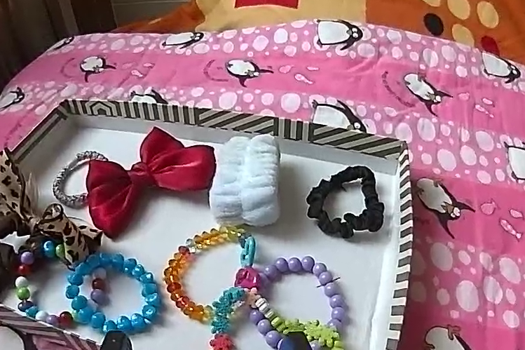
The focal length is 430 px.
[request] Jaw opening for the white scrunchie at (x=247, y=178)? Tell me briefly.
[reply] 0.047 m, roughly.
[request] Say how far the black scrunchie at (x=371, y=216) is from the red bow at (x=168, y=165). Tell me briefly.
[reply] Roughly 0.162 m.
